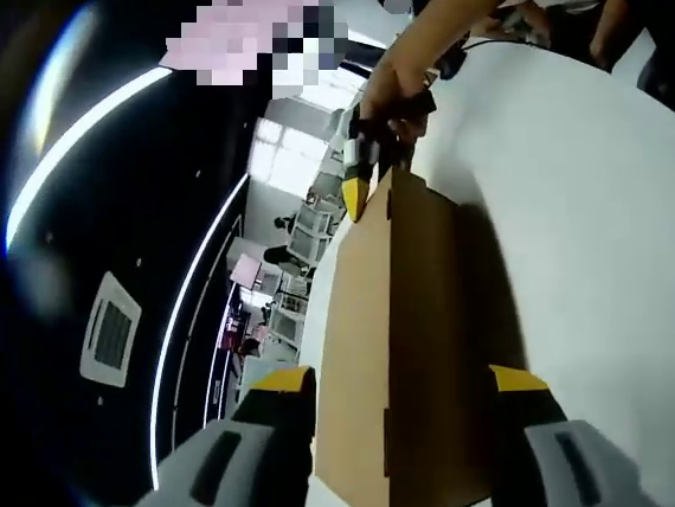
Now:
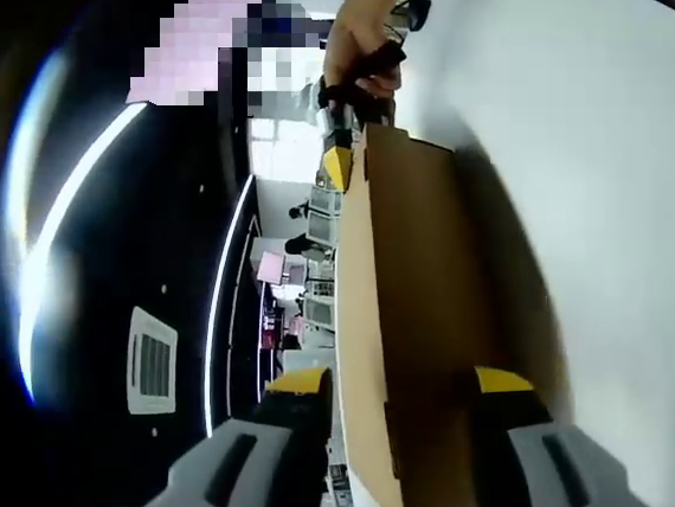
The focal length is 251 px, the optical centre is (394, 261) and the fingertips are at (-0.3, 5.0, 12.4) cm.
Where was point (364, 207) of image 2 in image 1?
[381, 243]
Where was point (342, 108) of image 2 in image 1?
[370, 143]
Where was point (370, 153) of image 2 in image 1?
[393, 195]
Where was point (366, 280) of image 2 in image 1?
[374, 307]
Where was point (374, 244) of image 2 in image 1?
[390, 277]
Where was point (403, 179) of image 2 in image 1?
[416, 226]
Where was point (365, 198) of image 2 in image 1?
[384, 235]
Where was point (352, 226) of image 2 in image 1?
[358, 255]
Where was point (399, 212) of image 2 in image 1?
[410, 255]
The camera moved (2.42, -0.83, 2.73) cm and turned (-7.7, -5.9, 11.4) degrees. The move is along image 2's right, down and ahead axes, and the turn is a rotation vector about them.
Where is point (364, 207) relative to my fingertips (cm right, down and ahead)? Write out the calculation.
In image 1: (381, 243)
Lens distortion: small
With the camera's turn undone = (381, 243) rotated by (7.7, 5.9, -11.4) degrees = (400, 209)
Shift in x = 400 - 364 = 36 px
Pixels from centre = 400 - 394 = 6 px
Depth = (focal length * move right - pixels from centre * move ahead) / shift = (251 * 2.42 - 6 * 2.73) / 36 = (607.42 - 16.38) / 36 = 591.04 / 36 = 16.4 cm
Right of the camera = (x - centre x) * depth / focal length = (364 - 394) * 16.4 / 251 = -2.0 cm
Down from the camera = (y - centre y) * depth / focal length = (207 - 261) * 16.4 / 251 = -3.5 cm
Offset = (right, down, depth) - fingertips = (-2.0, -3.5, 16.4) - (-0.3, 5.0, 12.4) = (-1.7, -8.5, 4.0) cm
Is that point where the fingertips would close? no
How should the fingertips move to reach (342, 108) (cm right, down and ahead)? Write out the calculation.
In image 1: (370, 143)
Lens distortion: too large to triangulate
Estimated depth ≈ 23.6 cm
Right of the camera ≈ -5.7 cm
Down from the camera ≈ -16.9 cm
Offset = (right, down, depth) - fingertips = (-5.7, -16.9, 23.6) - (-0.3, 5.0, 12.4) = (-5.4, -21.9, 11.2) cm
Is that point where the fingertips would close? no
